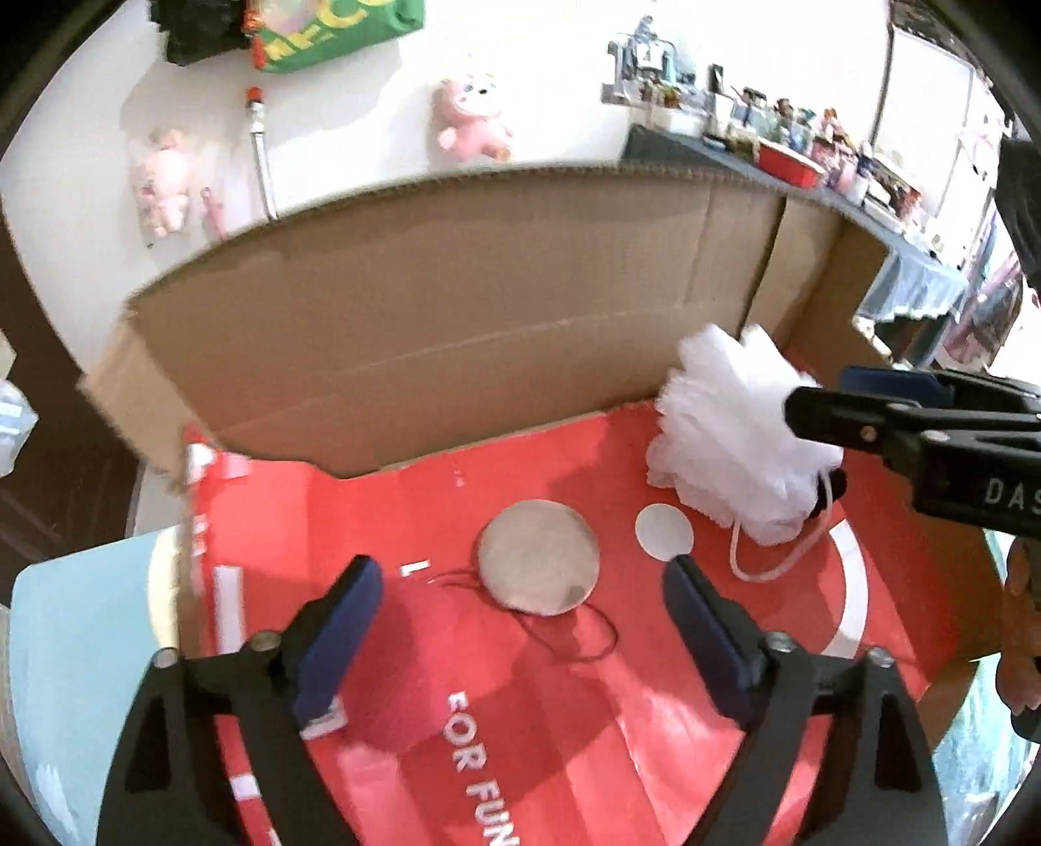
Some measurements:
Question: Width across the round beige puff at (539, 556), please. Use millimeters. Tell me briefly.
Answer: About 56 mm across.

Question: Using depth, how far is the round beige puff at (539, 556) from the red soft ball at (423, 658)? Use millimeters. Tell me briefly.
Answer: Around 70 mm.

Question: If I'm looking through this camera, how far away is the round beige puff at (539, 556)? Use millimeters. Tell me briefly.
Answer: Its depth is about 172 mm.

